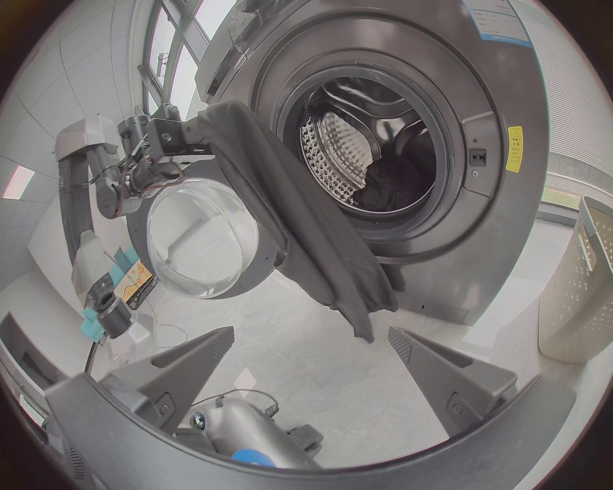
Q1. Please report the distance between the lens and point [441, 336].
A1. About 36.0 cm.

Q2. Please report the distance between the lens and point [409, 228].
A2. About 27.5 cm.

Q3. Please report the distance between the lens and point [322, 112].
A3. About 46.8 cm.

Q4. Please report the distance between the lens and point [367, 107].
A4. About 37.3 cm.

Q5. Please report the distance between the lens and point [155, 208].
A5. About 31.3 cm.

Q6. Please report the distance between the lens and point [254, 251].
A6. About 43.9 cm.

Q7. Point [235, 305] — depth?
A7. About 89.0 cm.

